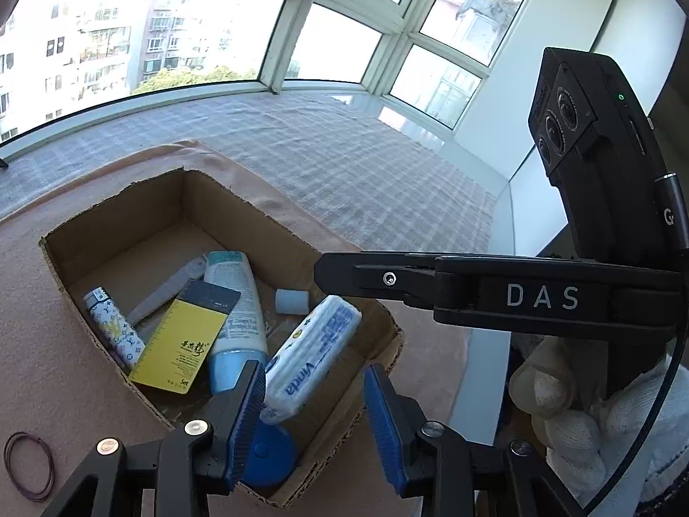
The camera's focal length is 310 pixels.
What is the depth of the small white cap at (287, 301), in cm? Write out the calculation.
True size: about 3.0 cm
Endpoints: (275, 301), (309, 303)
Size in the image = sqrt((309 - 275)^2 + (303 - 301)^2) = 34 px
Distance = focal length * true size / size in the image = 310 * 3.0 / 34 = 27.4 cm
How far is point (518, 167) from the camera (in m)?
1.080
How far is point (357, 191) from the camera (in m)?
0.486
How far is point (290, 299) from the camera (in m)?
0.265
